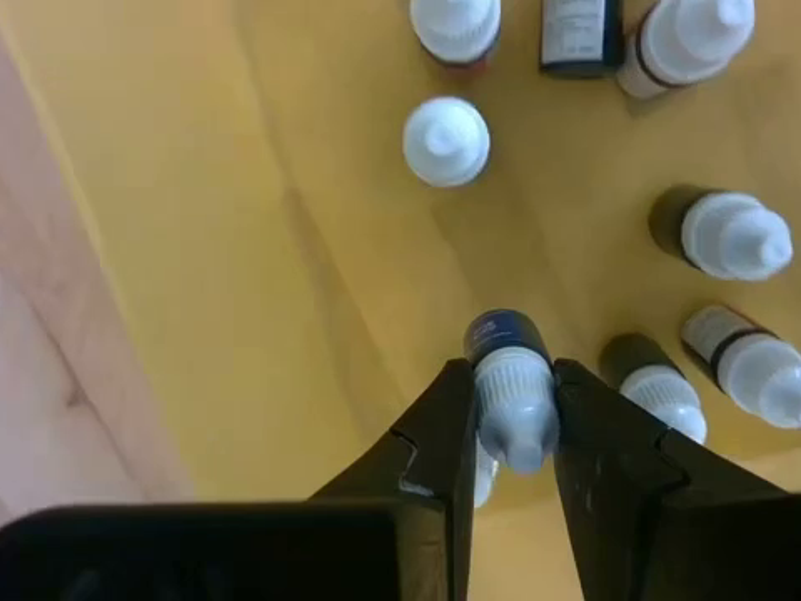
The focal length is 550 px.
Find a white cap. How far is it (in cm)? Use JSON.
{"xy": [446, 131], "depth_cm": 10.2}
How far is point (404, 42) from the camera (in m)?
0.14
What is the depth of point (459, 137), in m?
0.10
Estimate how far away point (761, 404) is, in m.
0.11
